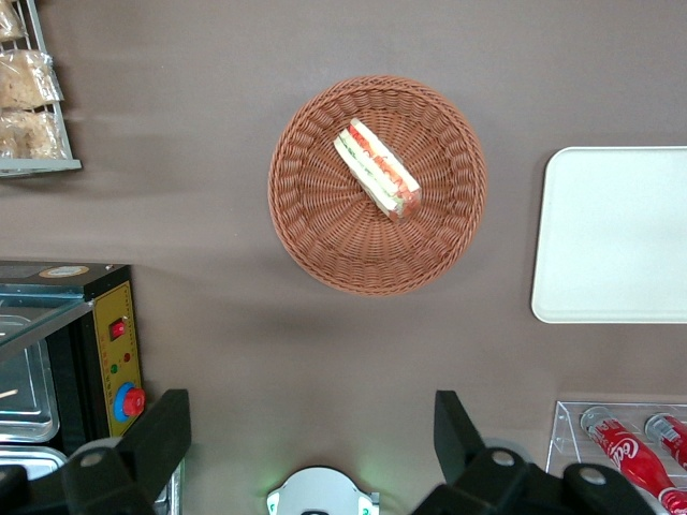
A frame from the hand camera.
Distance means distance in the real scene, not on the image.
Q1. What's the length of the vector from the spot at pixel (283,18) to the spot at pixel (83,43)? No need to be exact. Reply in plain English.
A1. The 3D distance between the spot at pixel (283,18) and the spot at pixel (83,43) comes to 0.28 meters.

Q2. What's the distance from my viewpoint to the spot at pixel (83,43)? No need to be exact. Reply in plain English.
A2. In this image, the depth of the spot at pixel (83,43) is roughly 0.58 meters.

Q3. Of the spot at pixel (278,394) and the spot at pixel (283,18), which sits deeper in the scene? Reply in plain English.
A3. In this photo, of the spot at pixel (278,394) and the spot at pixel (283,18), the more distant one is the spot at pixel (278,394).

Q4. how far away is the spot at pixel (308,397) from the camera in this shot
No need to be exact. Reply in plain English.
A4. The distance between the lens and the spot at pixel (308,397) is 0.70 meters.

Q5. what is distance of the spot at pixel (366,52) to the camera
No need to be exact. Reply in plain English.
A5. Measured from the camera, the spot at pixel (366,52) is 0.57 meters away.

